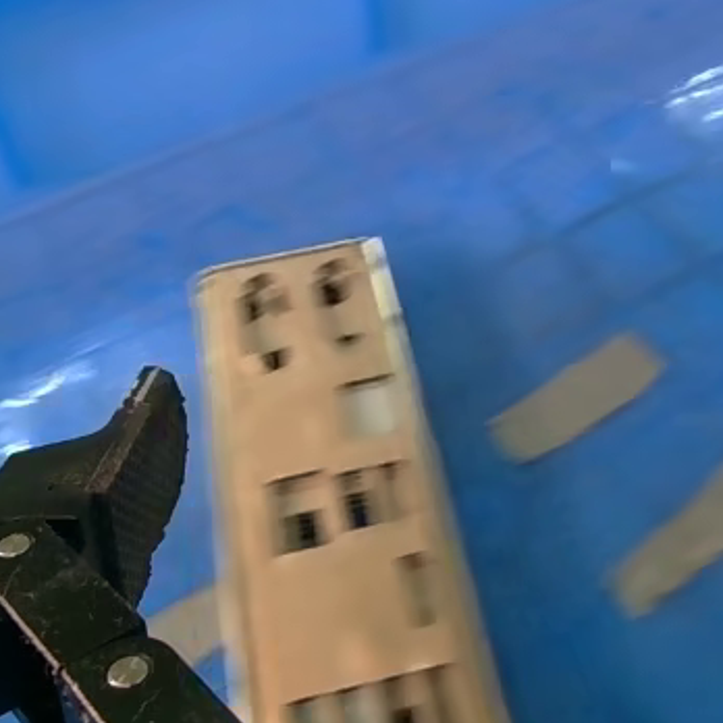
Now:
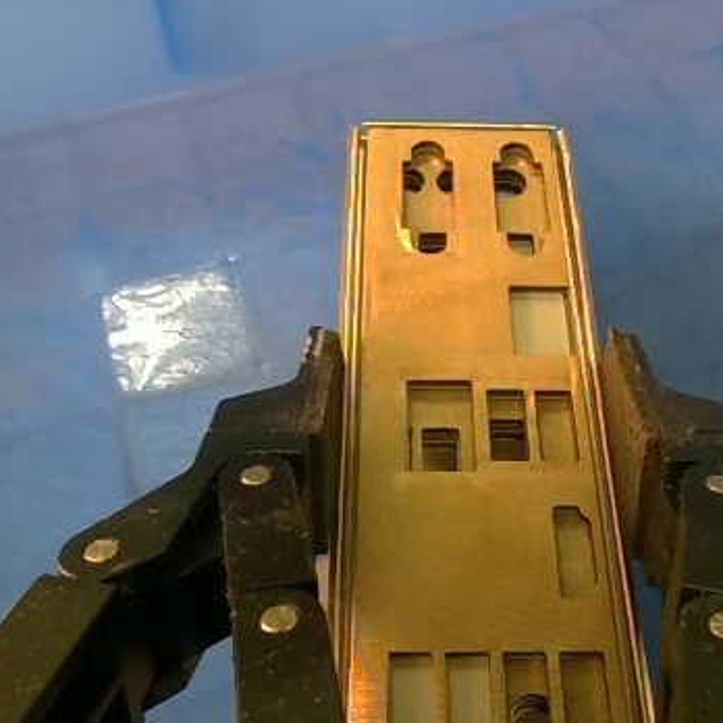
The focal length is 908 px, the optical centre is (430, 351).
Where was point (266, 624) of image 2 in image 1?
on the gripper
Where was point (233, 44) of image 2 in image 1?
[69, 157]
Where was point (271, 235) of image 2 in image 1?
[125, 320]
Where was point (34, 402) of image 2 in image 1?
out of view
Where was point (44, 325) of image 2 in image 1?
out of view
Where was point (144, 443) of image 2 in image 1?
hidden
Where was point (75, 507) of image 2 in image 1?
out of view
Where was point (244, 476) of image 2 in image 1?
on the gripper
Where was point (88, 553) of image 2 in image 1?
on the gripper
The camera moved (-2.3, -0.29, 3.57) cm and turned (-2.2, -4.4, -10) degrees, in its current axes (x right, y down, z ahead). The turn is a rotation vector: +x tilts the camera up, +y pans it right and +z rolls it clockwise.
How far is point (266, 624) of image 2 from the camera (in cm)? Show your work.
Match in image 1: it moves with the camera, so can't triangulate
Depth ~ 9.3 cm
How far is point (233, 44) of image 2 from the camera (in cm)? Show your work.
Match in image 1: (69, 157)
Lens distortion: small
Corrected for the turn = (69, 157) rotated by (2.2, 4.4, 10) degrees = (185, 73)
Disparity in x = 185 - 233 = -48 px
Pixels from centre = 185 - 430 = -245 px
Depth = (focal length * move right - pixels from centre * move ahead) / disparity = (908 * (-2.3) - (-245) * 3.57) / (-48) = (-2088.4 - (-874.65)) / (-48) = -1213.75 / (-48) = 25.3 cm
